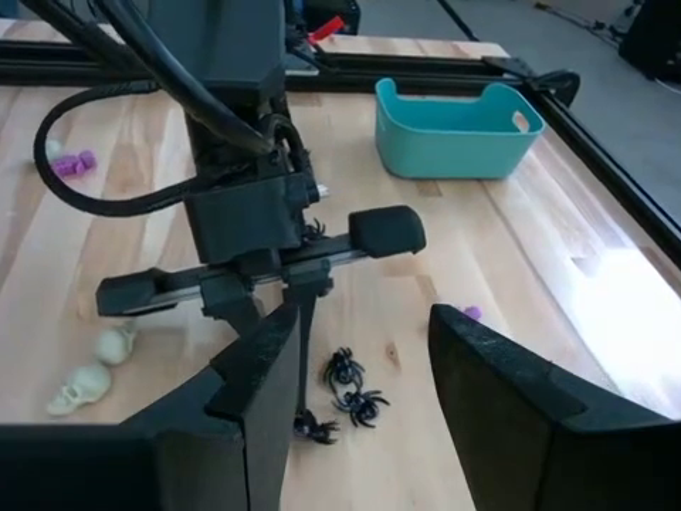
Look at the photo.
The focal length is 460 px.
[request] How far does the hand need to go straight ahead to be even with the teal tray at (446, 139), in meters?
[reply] 0.326 m
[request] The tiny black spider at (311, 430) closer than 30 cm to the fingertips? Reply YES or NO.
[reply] YES
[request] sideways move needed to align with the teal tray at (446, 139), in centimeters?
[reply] Right by 9.0 cm
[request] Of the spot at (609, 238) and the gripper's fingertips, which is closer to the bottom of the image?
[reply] The gripper's fingertips
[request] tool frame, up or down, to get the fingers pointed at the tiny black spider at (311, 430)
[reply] Down
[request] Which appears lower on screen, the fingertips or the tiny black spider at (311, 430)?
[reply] The tiny black spider at (311, 430)
